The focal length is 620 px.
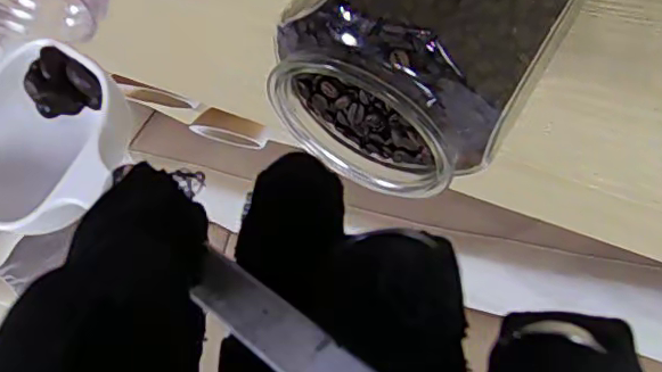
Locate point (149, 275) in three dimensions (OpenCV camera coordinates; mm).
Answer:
(-24, 12, 78)

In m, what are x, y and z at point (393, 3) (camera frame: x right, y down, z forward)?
(0.024, -0.072, 0.256)

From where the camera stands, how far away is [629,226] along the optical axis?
1.637ft

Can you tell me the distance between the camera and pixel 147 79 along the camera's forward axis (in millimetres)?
807

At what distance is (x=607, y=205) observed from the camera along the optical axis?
491mm

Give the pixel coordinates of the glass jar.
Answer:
(451, 16)

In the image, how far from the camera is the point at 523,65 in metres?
0.271

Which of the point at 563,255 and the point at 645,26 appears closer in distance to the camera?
the point at 645,26

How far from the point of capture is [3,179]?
0.130 metres

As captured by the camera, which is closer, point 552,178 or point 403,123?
point 403,123

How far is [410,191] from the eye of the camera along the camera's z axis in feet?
1.002

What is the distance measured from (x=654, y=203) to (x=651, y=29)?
0.159m

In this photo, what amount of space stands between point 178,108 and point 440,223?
0.410 m

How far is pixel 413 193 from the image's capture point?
1.001ft

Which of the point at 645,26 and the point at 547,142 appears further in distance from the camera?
the point at 547,142

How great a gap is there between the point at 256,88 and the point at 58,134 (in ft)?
1.739

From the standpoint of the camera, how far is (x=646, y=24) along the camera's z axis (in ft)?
1.125

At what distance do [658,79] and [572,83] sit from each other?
49mm
